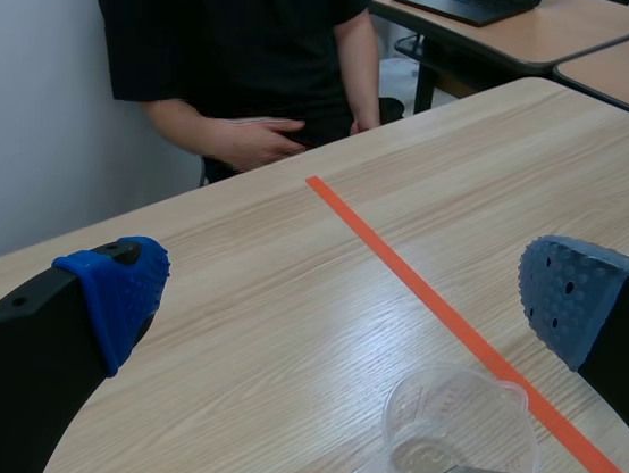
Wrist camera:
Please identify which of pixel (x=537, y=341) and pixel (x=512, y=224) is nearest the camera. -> pixel (x=537, y=341)
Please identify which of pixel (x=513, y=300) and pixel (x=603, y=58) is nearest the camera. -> pixel (x=513, y=300)
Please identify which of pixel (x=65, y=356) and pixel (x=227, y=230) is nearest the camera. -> pixel (x=65, y=356)
